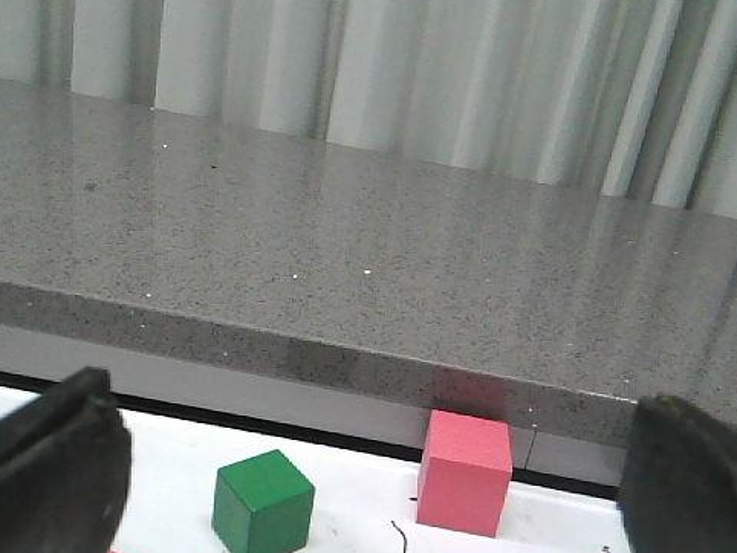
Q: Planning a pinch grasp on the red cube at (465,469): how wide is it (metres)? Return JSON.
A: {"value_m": 0.061}
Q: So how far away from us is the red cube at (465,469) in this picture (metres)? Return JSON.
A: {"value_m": 0.528}
